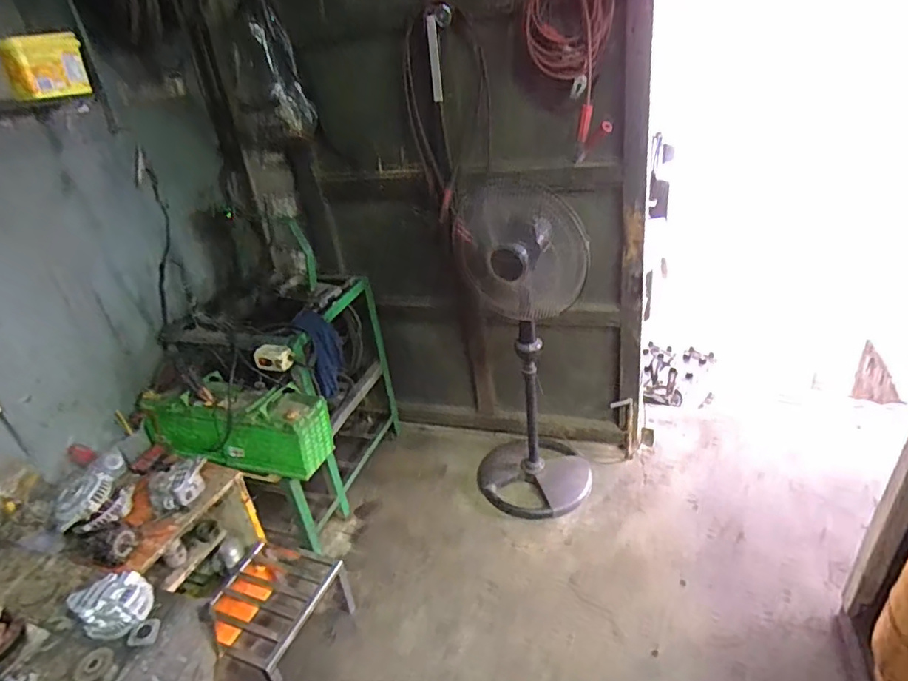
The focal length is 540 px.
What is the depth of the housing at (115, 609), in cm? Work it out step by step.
Edges: (81, 624), (152, 585)
Actual size: about 16.7 cm
Size in pixels = sqrt((152 - 81)^2 + (624 - 585)^2) = 81 px
Distance = focal length * actual size / size in pixels = 540 * 16.7 / 81 = 111.3 cm
